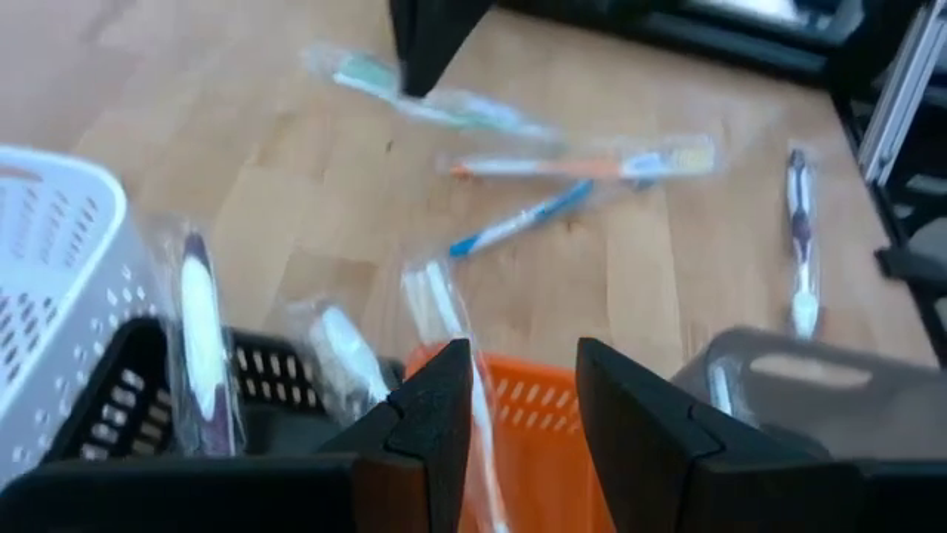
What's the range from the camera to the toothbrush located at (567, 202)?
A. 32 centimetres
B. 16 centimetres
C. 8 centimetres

A

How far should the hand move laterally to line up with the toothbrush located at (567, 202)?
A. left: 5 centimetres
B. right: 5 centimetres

B

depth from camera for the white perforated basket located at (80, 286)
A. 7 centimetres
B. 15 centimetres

B

